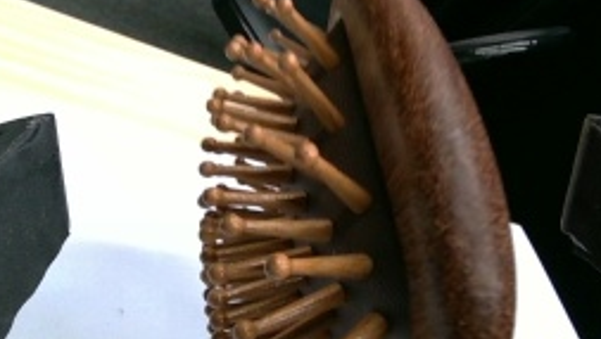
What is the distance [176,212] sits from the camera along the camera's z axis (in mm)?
291

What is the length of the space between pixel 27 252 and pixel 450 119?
6.5cm

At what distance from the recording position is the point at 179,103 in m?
0.363

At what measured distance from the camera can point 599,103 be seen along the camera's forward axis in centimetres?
119.6

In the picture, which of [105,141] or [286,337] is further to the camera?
[105,141]

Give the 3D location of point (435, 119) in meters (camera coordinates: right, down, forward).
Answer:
(0.016, -0.006, 0.062)

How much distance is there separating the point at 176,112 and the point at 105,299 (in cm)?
15.6

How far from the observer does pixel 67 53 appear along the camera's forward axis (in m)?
0.319

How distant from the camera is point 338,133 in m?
0.078

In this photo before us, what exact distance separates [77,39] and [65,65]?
0.093 ft

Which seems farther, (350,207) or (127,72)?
(127,72)

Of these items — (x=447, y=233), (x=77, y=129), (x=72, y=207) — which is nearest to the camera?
(x=447, y=233)

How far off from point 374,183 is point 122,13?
1.431 m

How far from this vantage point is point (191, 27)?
1.512 metres

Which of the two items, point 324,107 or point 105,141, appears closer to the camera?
point 324,107

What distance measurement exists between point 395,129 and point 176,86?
0.328 m

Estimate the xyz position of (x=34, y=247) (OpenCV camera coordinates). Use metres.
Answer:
(-0.042, 0.012, 0.081)

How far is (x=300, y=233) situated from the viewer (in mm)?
75

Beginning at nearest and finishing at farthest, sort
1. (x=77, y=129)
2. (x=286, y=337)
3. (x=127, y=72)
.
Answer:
1. (x=286, y=337)
2. (x=77, y=129)
3. (x=127, y=72)

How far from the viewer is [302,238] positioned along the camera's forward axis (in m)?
0.075

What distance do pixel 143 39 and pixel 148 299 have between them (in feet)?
4.021

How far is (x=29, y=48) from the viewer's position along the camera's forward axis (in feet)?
0.983

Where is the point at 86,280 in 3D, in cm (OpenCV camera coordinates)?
(-9.8, 5.1, 23.6)
